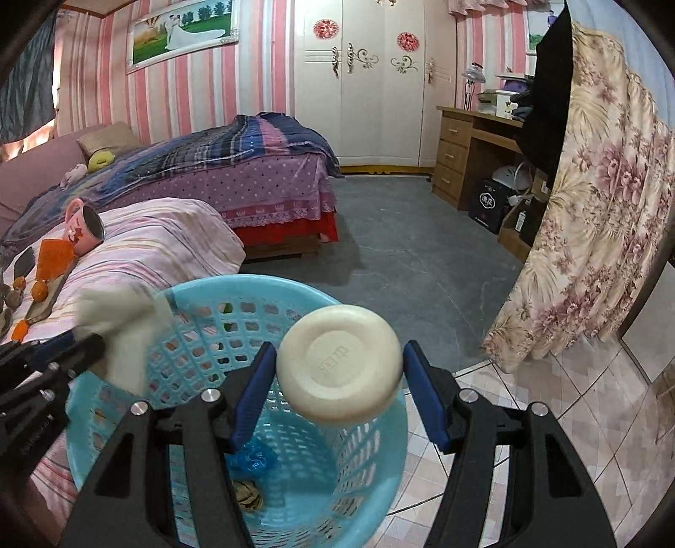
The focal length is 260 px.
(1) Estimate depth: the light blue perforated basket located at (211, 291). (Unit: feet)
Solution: 0.7 ft
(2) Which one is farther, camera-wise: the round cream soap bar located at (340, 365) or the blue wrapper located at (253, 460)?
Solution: the blue wrapper
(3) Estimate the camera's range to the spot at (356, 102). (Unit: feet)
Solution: 6.1 ft
